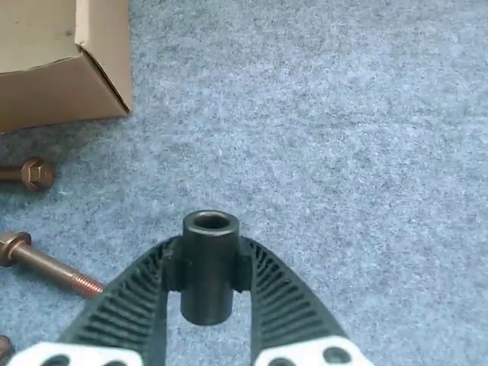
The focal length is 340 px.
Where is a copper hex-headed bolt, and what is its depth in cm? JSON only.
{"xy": [36, 173], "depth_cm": 19.8}
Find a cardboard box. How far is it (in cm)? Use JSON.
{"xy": [90, 75], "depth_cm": 17.3}
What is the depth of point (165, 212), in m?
0.203
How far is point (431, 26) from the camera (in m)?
0.233
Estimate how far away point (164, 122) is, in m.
0.219
